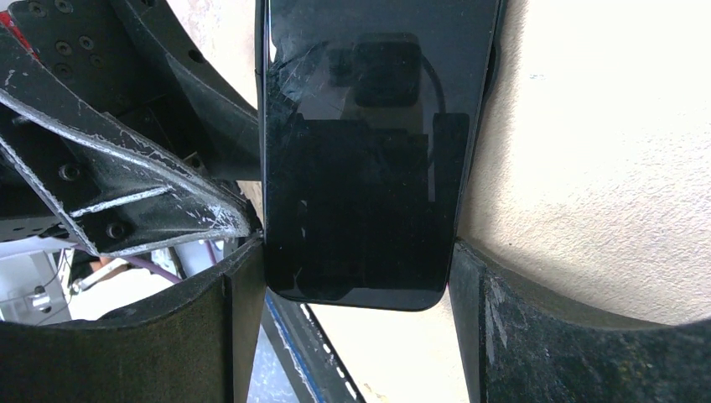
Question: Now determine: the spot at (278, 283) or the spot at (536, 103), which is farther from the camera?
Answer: spot at (278, 283)

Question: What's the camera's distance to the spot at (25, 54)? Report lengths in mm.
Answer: 129

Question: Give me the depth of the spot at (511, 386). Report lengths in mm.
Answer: 86

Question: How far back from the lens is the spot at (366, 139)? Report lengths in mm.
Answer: 123

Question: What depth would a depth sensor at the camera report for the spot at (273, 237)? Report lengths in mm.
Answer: 136

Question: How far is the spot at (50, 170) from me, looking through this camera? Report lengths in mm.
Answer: 141

